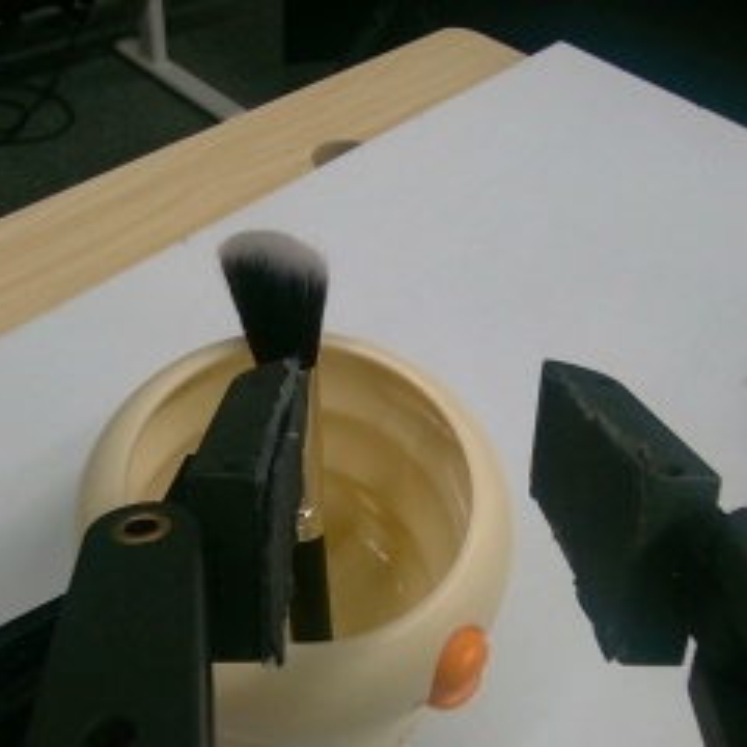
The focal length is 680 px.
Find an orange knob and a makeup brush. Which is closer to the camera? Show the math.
Orange knob: at (465, 658), depth ≈ 13.7 cm
Makeup brush: at (275, 272), depth ≈ 15.7 cm
Depths: 13.7 < 15.7
Closer to the camera: orange knob
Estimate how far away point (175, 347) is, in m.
0.302
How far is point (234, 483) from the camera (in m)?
0.073
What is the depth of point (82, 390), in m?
0.280
